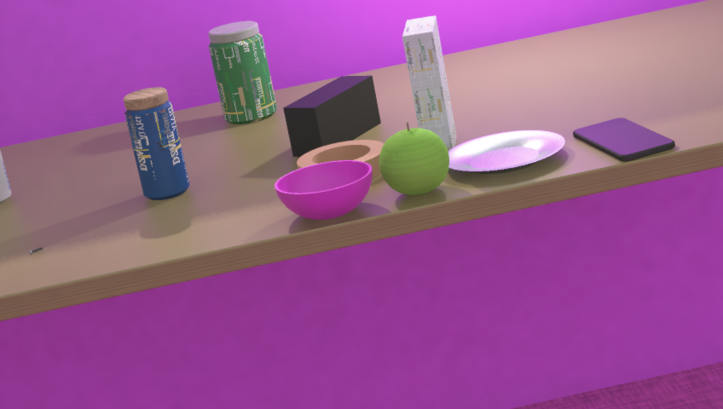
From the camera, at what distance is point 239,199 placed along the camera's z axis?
2147 millimetres

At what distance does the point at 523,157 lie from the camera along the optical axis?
208.6 cm

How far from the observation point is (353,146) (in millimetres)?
2203

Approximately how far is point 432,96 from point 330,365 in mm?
832

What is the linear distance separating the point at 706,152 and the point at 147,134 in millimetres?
698

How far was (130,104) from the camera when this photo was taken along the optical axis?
216.9 cm

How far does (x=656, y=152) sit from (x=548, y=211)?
2.624 feet

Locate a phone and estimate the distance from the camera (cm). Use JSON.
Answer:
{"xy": [623, 139], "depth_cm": 206.6}

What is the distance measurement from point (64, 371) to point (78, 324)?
0.086 m

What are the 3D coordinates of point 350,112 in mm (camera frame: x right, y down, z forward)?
(-14, -125, 2306)

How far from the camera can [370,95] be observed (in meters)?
2.344

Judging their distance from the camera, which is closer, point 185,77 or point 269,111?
point 269,111

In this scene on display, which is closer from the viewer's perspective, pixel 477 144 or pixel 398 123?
pixel 477 144

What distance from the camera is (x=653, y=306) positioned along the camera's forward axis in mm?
2883

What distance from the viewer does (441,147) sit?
2007 mm

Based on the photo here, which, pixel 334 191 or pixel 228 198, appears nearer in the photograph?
pixel 334 191

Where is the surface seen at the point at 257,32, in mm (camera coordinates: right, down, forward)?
(-152, -250, 2479)

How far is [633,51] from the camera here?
8.163 feet
